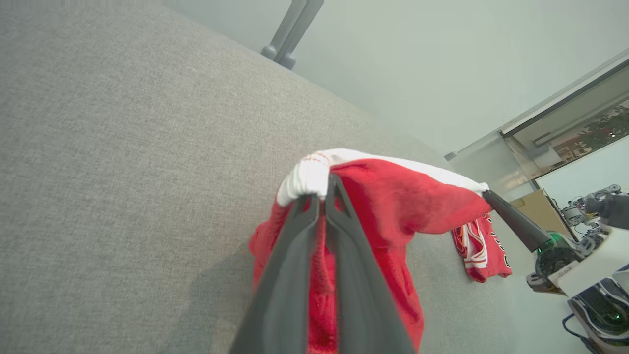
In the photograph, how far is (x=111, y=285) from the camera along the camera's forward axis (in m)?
0.154

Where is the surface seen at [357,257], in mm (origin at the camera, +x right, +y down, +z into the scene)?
(12, 25, 67)

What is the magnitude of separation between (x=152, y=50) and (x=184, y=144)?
5.09 inches

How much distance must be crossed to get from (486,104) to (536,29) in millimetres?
300

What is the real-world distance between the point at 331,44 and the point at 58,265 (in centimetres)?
74.3

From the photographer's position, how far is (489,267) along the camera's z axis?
1.413ft

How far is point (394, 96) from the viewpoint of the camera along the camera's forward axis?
0.881 metres

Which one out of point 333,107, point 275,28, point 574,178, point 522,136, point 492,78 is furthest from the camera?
point 522,136

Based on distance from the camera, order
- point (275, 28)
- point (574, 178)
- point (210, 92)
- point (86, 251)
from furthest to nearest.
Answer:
point (574, 178) > point (275, 28) > point (210, 92) > point (86, 251)

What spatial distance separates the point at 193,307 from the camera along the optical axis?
17.6cm

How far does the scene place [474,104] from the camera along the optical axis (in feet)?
3.106

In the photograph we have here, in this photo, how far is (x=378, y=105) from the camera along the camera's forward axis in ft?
3.000

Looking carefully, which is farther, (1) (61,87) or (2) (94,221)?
(1) (61,87)

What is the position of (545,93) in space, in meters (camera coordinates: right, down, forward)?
(0.911, -0.302, 0.908)

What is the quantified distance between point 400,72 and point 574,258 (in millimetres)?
700

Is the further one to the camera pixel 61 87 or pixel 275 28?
pixel 275 28

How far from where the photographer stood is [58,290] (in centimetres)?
13.8

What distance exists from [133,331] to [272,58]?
2.313 feet

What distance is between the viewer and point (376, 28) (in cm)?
67.9

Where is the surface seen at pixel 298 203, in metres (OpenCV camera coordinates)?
(-0.006, 0.012, 0.088)

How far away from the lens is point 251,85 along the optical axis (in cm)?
33.1

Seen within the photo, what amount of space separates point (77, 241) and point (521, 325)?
755mm

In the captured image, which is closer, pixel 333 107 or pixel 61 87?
pixel 61 87
